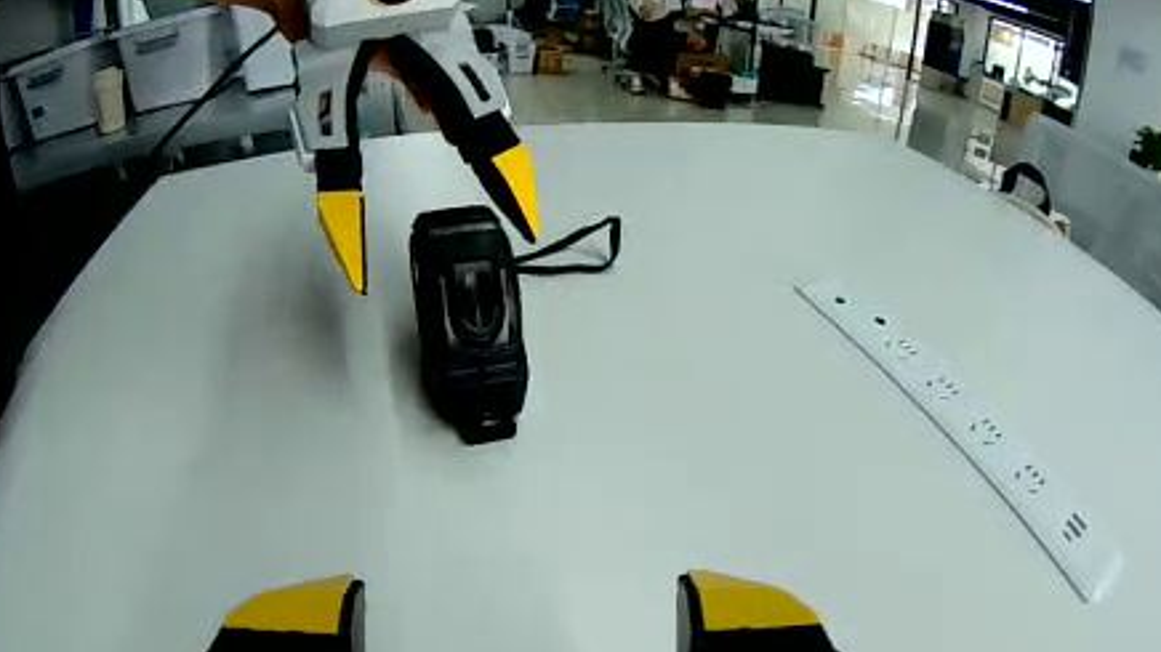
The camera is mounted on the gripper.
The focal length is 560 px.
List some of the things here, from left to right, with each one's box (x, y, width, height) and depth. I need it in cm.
white plastic storage bin: [115, 5, 117, 107]; 107.0 cm
white plastic storage bin: [232, 8, 64, 85]; 113.8 cm

